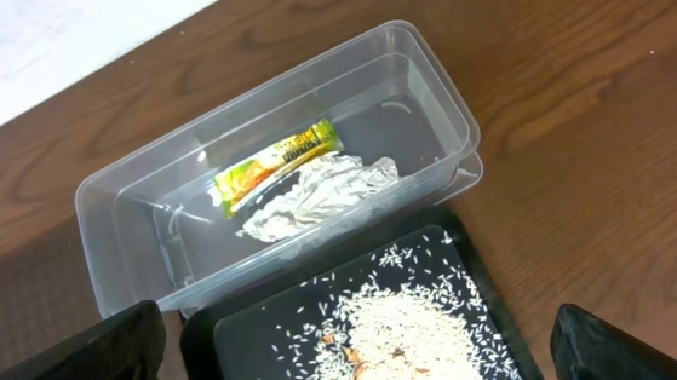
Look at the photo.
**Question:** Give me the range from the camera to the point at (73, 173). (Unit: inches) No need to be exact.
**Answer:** roughly 19in

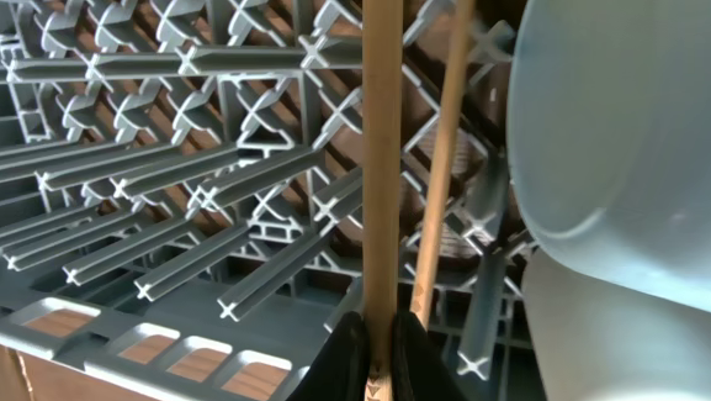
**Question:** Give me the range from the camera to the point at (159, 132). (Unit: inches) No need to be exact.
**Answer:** roughly 11in

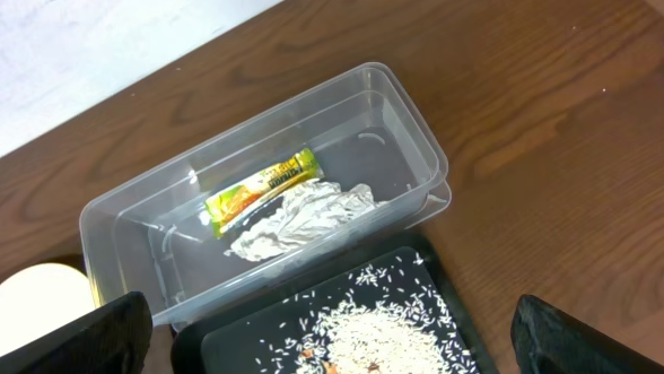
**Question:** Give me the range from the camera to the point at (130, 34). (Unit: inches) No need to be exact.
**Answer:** roughly 18in

